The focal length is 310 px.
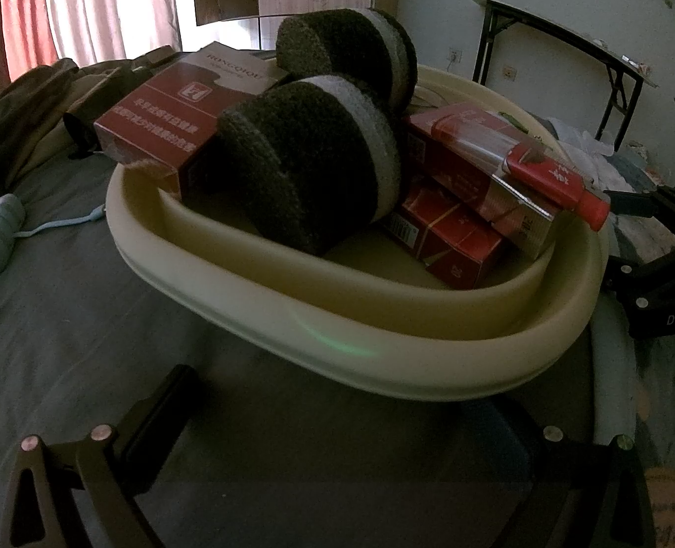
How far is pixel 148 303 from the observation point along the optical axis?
0.120 meters

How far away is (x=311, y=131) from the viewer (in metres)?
0.086

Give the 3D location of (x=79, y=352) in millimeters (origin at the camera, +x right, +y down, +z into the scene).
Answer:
(-121, 37, 100)

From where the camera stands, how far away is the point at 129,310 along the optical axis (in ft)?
0.384

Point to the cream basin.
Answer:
[429, 351]

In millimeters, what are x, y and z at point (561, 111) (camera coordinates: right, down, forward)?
(1473, -1061, 1353)

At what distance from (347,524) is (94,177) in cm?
29.0

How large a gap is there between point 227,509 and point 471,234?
0.131m

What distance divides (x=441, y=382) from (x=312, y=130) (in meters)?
0.080

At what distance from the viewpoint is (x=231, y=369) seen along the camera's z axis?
107 millimetres

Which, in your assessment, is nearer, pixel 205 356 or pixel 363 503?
pixel 363 503

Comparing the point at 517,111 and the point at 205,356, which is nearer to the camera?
the point at 205,356

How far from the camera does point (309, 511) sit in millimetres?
77

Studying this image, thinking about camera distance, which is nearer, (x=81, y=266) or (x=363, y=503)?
(x=363, y=503)

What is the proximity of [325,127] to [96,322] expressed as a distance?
135mm

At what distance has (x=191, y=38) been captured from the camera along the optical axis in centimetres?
126.8

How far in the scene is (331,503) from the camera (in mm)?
78

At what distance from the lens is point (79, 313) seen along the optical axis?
11.2 cm
